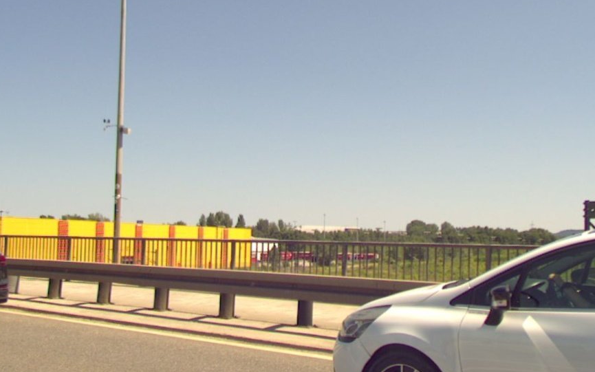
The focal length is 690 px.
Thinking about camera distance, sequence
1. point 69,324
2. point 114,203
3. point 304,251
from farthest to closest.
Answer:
1. point 114,203
2. point 304,251
3. point 69,324

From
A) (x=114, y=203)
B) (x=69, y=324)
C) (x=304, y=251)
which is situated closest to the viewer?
(x=69, y=324)

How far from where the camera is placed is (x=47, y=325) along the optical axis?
372 inches

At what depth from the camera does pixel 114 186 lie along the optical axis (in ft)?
49.8

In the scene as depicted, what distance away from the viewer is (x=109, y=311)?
10230mm

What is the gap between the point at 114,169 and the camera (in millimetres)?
15291

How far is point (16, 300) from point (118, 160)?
6.88 metres

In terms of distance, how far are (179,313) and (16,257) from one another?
2419 mm

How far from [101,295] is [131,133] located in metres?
4.28

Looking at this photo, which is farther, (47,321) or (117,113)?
(117,113)

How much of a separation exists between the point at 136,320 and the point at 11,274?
175 cm

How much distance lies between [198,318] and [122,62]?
314 inches

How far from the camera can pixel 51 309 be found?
10710mm

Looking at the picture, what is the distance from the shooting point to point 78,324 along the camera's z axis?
9.59m

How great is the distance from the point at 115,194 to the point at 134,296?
3418 millimetres

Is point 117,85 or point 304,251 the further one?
point 117,85

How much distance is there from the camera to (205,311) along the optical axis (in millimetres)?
10204

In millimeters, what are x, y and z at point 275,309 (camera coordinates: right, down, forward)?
(-347, 1850, 10505)

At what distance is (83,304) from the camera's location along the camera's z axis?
36.7 feet

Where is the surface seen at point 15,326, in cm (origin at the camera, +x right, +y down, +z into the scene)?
(-388, 188, 929)

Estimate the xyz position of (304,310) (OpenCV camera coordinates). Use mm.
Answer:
(95, 1856, 10521)

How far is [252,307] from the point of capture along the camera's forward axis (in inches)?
424
